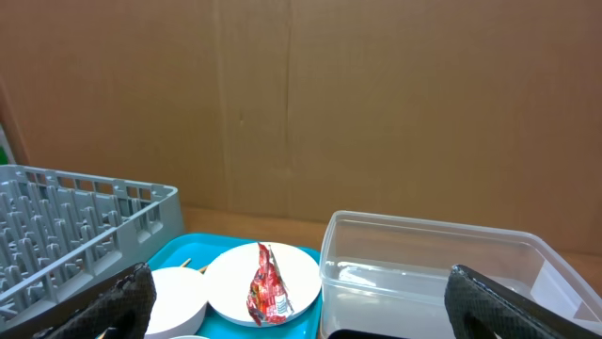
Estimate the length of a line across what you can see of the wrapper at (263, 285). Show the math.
Physical size ≈ 5.0 cm
Endpoints: (249, 290), (282, 279)
Size in the image = √((282 − 249)² + (290 − 279)²) = 35 px
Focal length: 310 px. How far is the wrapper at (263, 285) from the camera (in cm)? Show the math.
Distance = focal length × physical size ÷ size in the image = 310 × 5.0 ÷ 35 = 44.3 cm
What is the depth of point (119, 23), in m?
0.636
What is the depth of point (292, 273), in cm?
50.9
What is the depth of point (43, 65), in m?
0.721
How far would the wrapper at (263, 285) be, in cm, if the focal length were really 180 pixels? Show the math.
Distance = focal length × physical size ÷ size in the image = 180 × 5.0 ÷ 35 = 25.7 cm
